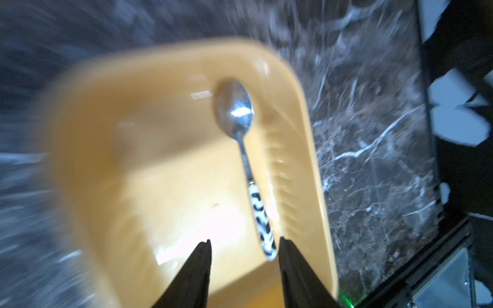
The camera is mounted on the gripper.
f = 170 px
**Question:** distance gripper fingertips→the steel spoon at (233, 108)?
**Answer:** 4.5 inches

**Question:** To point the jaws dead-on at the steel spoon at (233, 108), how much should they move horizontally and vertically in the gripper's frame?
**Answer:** left by 0.3 inches, then up by 1.8 inches

